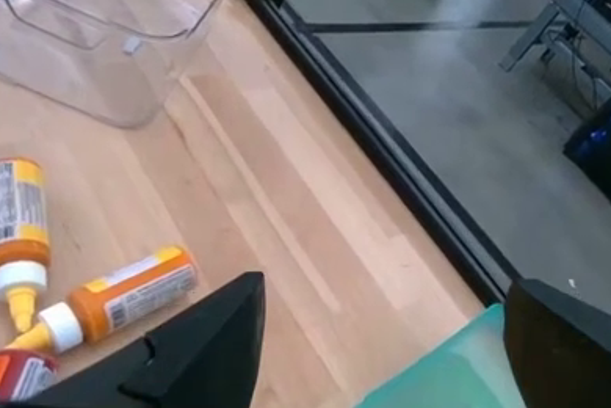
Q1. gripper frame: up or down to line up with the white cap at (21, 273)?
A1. down

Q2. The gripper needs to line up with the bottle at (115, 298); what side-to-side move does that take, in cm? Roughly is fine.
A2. 15 to the left

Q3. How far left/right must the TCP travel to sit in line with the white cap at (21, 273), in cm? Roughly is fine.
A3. 20 to the left

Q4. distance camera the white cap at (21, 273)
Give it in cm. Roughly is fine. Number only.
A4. 30

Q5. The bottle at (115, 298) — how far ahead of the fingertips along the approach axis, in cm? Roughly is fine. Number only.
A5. 18

